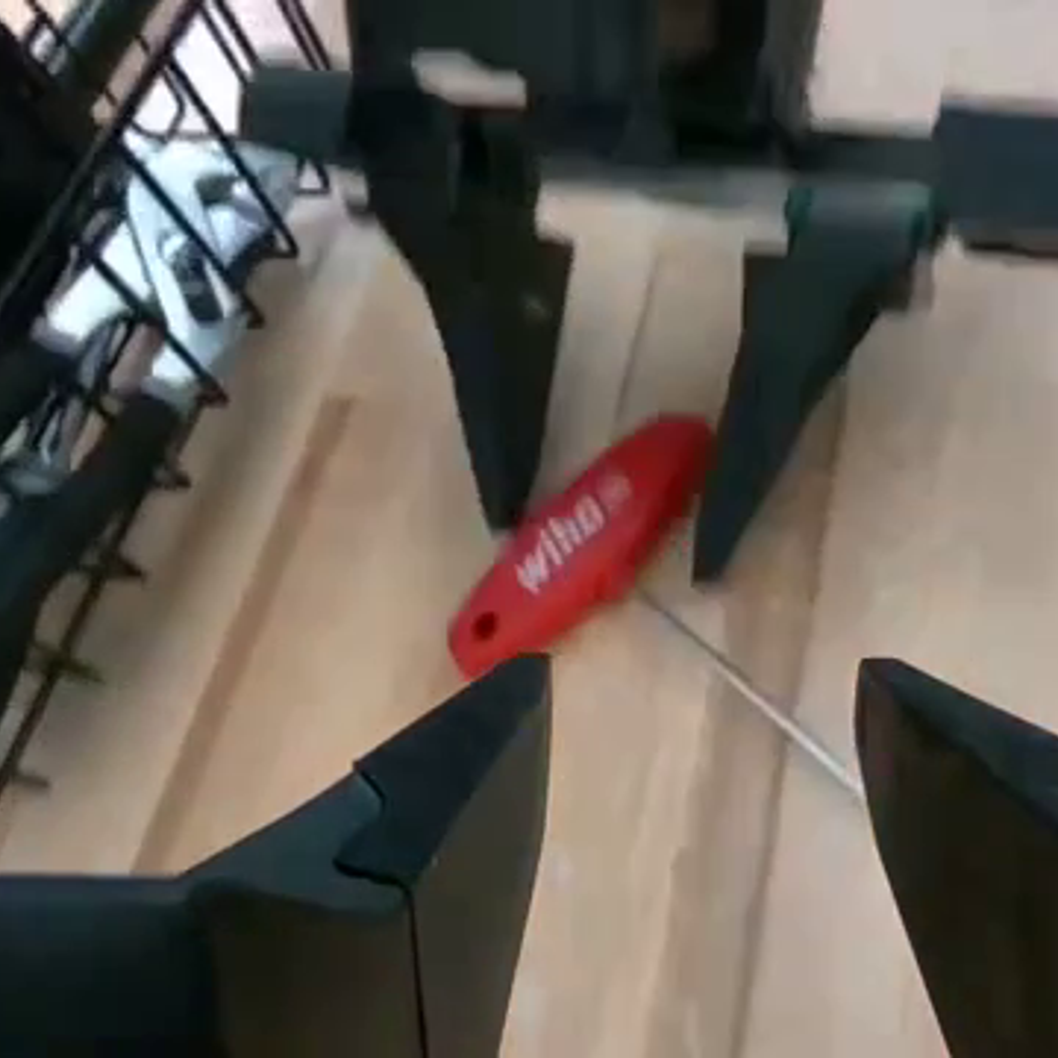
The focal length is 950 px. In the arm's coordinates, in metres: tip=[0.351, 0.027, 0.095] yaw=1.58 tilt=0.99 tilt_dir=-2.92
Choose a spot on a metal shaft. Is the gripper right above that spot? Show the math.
Metal shaft: pixel (750, 692)
Where the gripper would land: (821, 895)
Error right in the picture: about -0.010 m
Error up in the picture: about 0.042 m
Picture right, in the arm's axes = (cos(yaw), sin(yaw)) = (cos(1.58), sin(1.58)) = (-0.009, 1.000)
Picture up, in the arm's axes = (-sin(yaw), cos(yaw)) = (-1.000, -0.009)
Move = error right * picture right + error up * picture up = -0.010 * (-0.009, 1.000) + 0.042 * (-1.000, -0.009) = (-0.042, -0.010) m
Target = tip + move = (0.351, 0.027) + (-0.042, -0.010) = (0.309, 0.017) m
Distance to move = sqrt((-0.042)^2 + (-0.010)^2) = 0.043 m
Lined up (within 0.02 m)? 0.043 >= 0.02, so no
